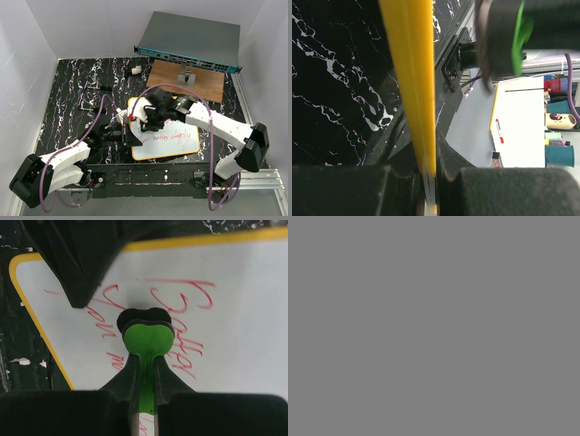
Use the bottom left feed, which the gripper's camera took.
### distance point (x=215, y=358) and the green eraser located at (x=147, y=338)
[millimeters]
About 84 mm.

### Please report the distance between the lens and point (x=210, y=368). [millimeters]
About 184 mm.

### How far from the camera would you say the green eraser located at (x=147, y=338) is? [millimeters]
About 125 mm.

